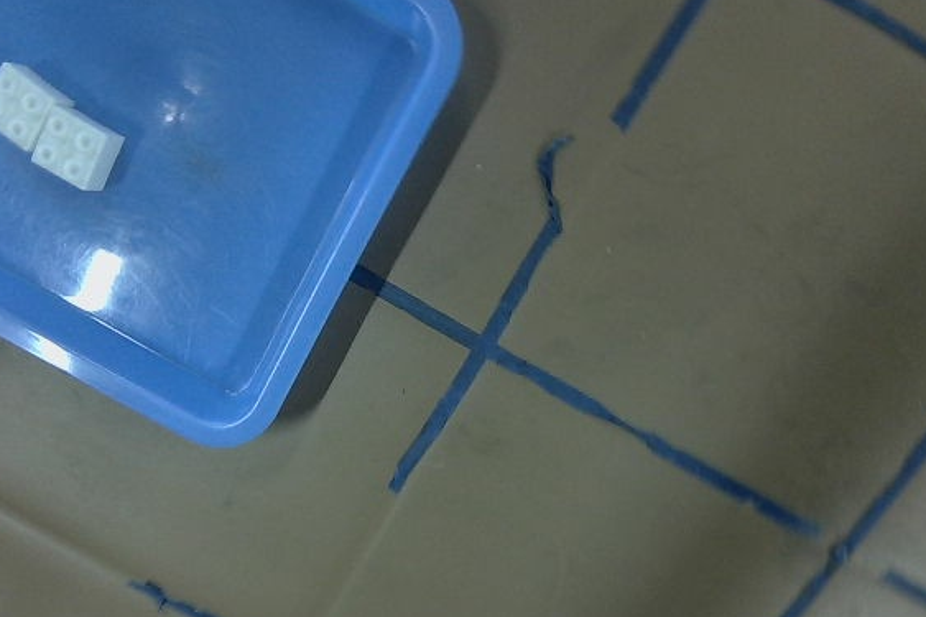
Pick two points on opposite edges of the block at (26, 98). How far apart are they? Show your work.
Actual size ~ 3.5 cm
Edge pixels: (2, 132), (41, 79)
Apparent size = sqrt((41 - 2)**2 + (132 - 79)**2) = 66 px
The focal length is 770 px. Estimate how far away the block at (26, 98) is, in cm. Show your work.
Distance from the camera = focal length * actual size / apparent size = 770 * 3.5 / 66 = 40.8 cm
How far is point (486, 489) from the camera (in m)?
0.44
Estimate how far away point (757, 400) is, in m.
0.42
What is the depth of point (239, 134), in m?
0.41
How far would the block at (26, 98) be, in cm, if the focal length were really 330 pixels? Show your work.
Distance from the camera = focal length * actual size / apparent size = 330 * 3.5 / 66 = 17.5 cm
